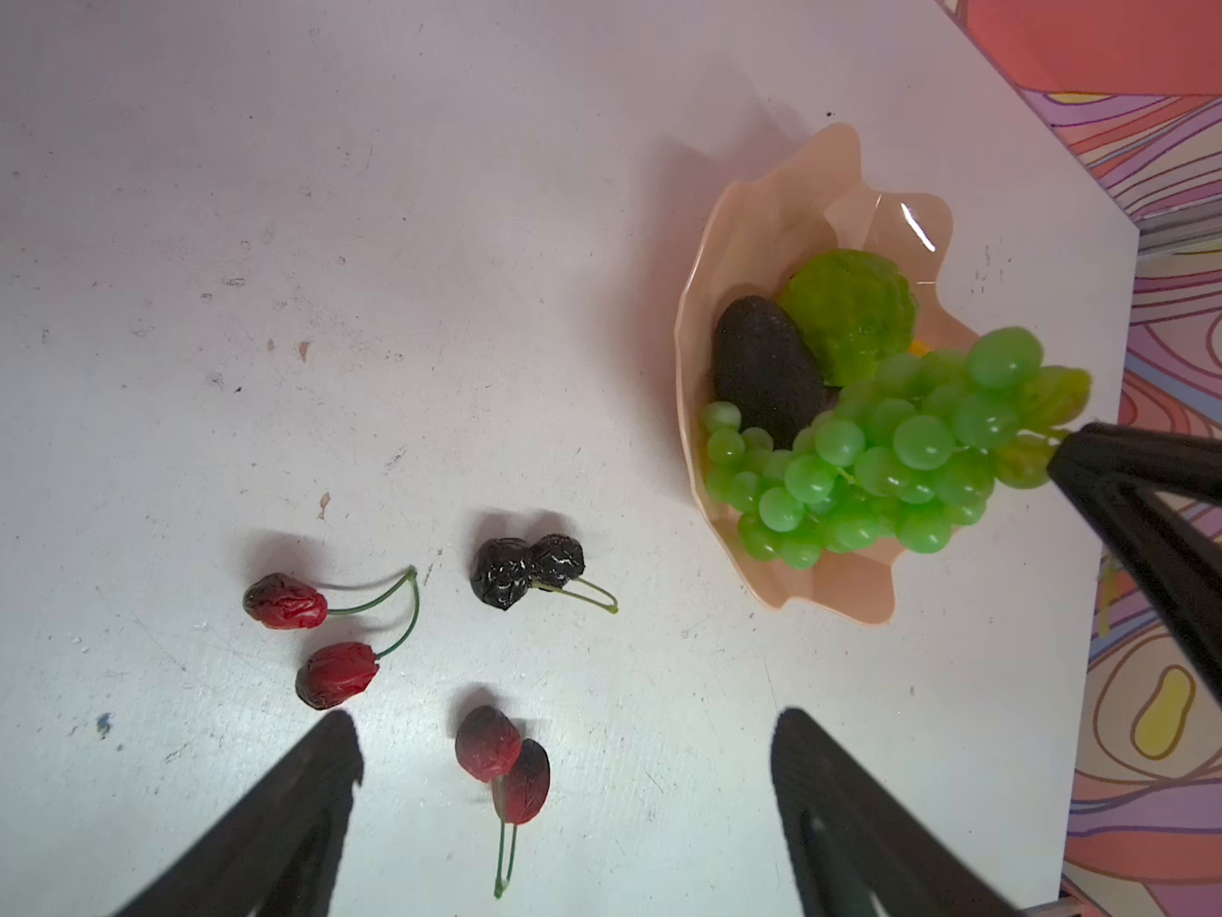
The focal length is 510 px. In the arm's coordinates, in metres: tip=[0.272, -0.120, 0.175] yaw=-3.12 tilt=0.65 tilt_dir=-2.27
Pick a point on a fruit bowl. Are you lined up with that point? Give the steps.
Fruit bowl: pixel (812, 208)
Going straight down, the gripper lands at: (400, 570)
Offset right in the image ≈ 0.227 m
Offset up in the image ≈ 0.185 m
Image right, in the arm's axes = (cos(yaw), sin(yaw)) = (cos(-3.12), sin(-3.12)) = (-1.000, -0.022)
Image up, in the arm's axes = (-sin(yaw), cos(yaw)) = (0.022, -1.000)
Move = offset right × image right + offset up × image up = 0.227 × (-1.000, -0.022) + 0.185 × (0.022, -1.000) = (-0.223, -0.190) m
New position = tip + move = (0.272, -0.120) + (-0.223, -0.190) = (0.049, -0.310) m
Length of the move = √((-0.223)² + (-0.190)²) = 0.293 m
Lined up (within 0.02 m)? 0.293 ≥ 0.02, so no
